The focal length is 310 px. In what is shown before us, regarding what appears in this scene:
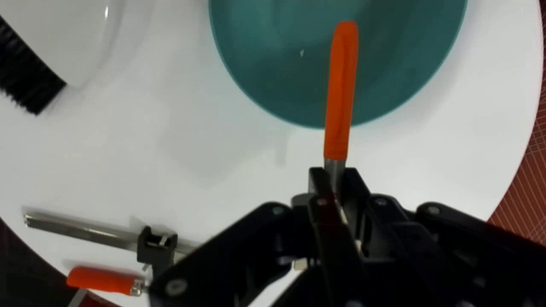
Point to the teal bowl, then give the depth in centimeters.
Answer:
(273, 64), 28.4 centimeters

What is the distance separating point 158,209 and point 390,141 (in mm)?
278

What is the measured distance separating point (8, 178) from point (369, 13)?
0.420 m

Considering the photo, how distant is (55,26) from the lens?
9.97 inches

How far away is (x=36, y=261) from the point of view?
52.52 inches

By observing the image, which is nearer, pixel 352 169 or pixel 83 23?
pixel 352 169

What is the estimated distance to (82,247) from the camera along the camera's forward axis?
1.313 ft

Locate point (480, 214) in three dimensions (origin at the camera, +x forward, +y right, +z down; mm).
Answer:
(377, 248, 72)

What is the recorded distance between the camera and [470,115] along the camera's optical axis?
0.317m

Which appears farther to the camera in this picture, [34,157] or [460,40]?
[34,157]

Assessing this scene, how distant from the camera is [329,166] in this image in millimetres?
159

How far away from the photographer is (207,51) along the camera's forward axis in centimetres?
29.0

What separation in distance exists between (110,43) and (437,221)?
29.7 cm

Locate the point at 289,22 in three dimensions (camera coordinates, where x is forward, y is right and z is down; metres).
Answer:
(0.278, 0.013, -0.117)

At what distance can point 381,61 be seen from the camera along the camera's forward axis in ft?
0.906

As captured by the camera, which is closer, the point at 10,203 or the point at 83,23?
the point at 83,23

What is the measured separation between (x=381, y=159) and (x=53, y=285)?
1.636m

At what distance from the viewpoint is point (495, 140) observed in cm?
33.1

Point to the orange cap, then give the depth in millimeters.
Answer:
[341, 93], 150 millimeters
